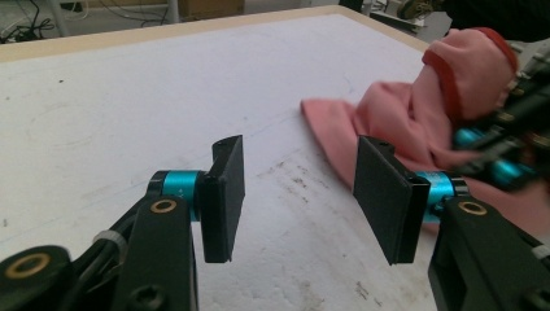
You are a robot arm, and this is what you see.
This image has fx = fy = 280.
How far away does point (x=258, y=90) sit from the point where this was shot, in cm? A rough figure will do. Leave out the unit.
29
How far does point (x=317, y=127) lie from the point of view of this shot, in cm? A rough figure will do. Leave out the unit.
24
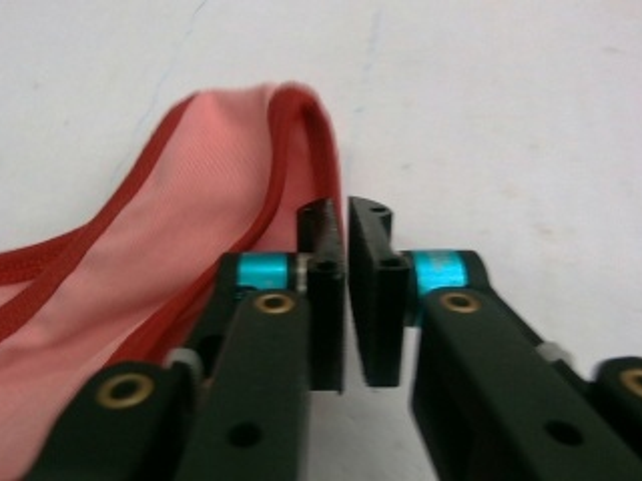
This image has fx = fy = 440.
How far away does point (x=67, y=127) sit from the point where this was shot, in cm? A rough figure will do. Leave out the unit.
14
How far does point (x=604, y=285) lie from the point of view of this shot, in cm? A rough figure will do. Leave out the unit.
13
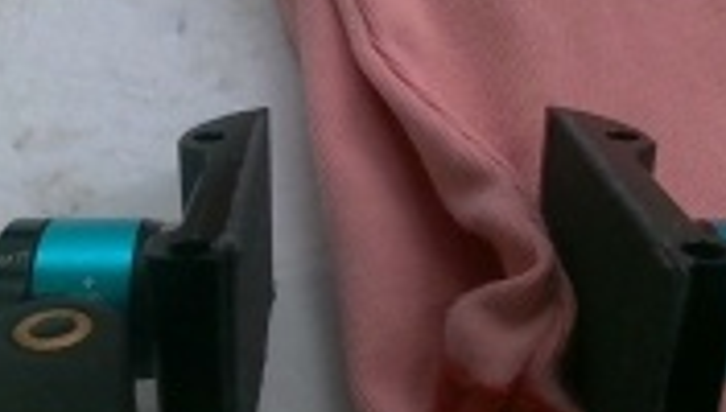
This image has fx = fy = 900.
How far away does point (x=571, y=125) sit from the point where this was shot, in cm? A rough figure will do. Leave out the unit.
9
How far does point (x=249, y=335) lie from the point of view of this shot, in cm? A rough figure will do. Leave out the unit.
8
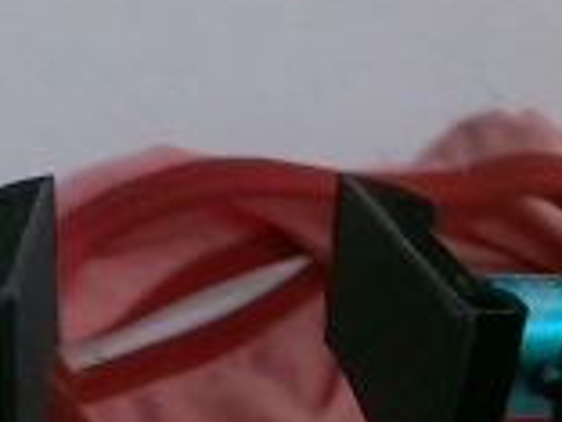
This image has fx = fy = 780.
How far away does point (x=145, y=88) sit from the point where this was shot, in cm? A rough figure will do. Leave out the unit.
25
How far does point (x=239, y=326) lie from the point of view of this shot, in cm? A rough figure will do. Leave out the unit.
18
